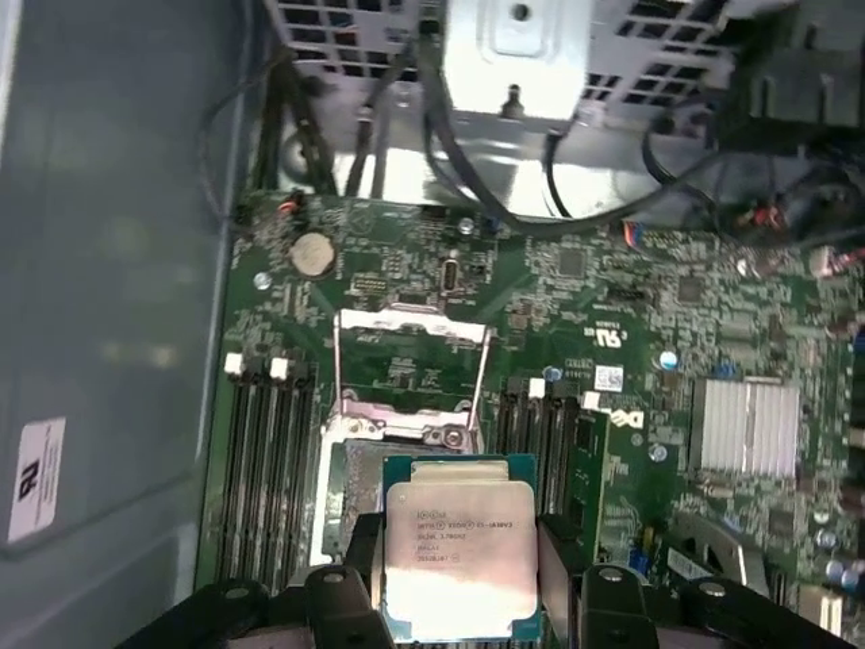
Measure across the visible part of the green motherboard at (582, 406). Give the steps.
Actual size ≈ 30.0 cm
Edges: (216, 388), (847, 420)
Size in pixels = √((847 - 216)² + (420 - 388)²) = 632 px
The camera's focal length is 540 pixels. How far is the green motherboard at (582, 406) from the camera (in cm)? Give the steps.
Depth = focal length · actual size / size in pixels = 540 · 30.0 / 632 = 25.6 cm
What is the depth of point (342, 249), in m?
0.26
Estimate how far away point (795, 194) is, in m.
0.25
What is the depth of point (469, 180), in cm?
21.1
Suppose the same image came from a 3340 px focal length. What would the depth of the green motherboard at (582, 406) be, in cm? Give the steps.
Depth = focal length · actual size / size in pixels = 3340 · 30.0 / 632 = 158.5 cm
